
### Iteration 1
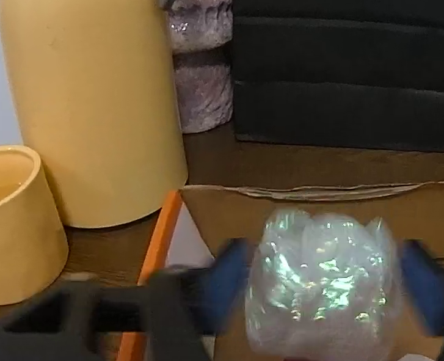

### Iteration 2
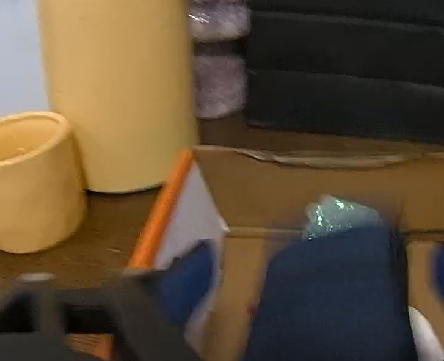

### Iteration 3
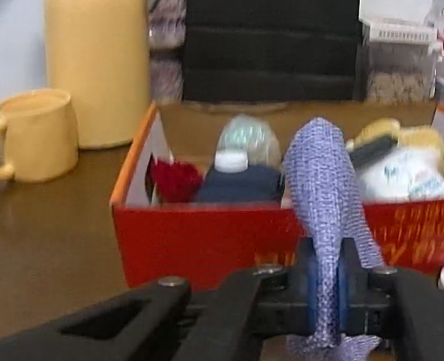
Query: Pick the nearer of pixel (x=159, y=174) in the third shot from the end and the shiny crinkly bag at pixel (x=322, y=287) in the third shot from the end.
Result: The shiny crinkly bag at pixel (x=322, y=287) in the third shot from the end
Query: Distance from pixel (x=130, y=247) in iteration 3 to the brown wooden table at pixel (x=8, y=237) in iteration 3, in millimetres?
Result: 161 mm
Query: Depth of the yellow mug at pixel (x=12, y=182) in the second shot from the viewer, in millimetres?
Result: 297 mm
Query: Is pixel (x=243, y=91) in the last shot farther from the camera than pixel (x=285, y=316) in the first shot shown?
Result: Yes
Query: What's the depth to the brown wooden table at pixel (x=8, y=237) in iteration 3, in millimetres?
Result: 376 mm
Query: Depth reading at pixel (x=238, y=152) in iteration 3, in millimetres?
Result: 404 mm
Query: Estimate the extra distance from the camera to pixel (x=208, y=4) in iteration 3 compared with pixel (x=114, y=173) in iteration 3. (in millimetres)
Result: 119 mm
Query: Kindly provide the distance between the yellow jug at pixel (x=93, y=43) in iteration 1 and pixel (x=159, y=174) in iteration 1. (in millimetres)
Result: 117 mm
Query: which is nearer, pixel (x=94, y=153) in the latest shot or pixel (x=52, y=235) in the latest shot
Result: Pixel (x=52, y=235) in the latest shot
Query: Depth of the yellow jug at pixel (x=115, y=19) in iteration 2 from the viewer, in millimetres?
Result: 323 mm
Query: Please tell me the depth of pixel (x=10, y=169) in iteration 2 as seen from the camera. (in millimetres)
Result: 292 mm
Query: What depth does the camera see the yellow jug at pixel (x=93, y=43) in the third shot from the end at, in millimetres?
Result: 289 mm
